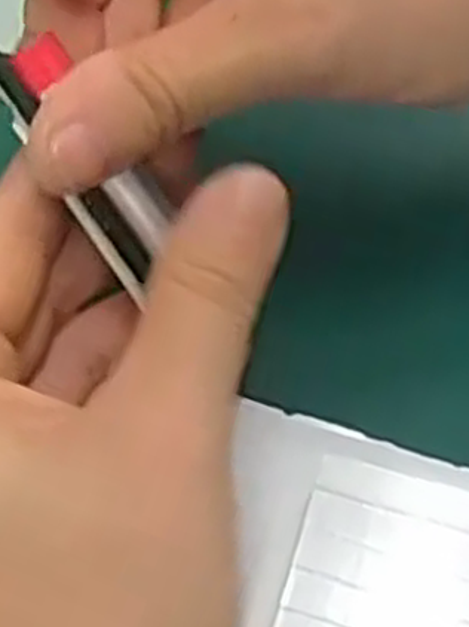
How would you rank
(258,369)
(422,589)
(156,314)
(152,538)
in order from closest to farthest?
1. (152,538)
2. (156,314)
3. (422,589)
4. (258,369)

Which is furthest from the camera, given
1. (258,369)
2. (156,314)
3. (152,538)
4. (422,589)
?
(258,369)

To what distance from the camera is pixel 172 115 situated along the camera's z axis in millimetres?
186

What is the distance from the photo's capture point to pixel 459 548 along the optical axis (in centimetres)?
21.9

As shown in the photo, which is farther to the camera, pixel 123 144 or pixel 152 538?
pixel 123 144

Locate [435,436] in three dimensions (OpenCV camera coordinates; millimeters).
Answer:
(42, 26, 234)

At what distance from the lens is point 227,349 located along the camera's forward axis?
0.176 m

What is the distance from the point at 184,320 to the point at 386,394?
0.255 feet

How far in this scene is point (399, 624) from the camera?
21.2 cm

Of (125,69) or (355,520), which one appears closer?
(125,69)

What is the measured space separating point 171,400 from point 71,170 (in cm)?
4.3

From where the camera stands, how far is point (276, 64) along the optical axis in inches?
7.27

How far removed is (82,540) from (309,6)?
0.094m

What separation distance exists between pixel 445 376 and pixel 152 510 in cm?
10.6

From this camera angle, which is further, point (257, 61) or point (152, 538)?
point (257, 61)

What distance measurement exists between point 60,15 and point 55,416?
0.082m

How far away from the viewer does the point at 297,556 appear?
0.218 m

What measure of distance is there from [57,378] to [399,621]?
8.0 cm

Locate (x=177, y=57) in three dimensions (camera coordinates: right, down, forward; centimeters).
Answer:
(-1.0, -4.4, 18.4)

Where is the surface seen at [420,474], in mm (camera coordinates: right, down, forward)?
(38, 33, 229)

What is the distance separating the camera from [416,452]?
0.758 ft

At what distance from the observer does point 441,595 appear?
0.705 ft

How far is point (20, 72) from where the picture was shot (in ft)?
0.628
